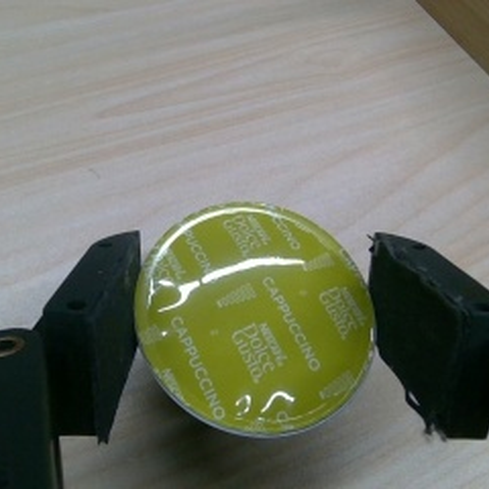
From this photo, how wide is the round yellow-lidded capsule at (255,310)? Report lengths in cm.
4.5 centimeters
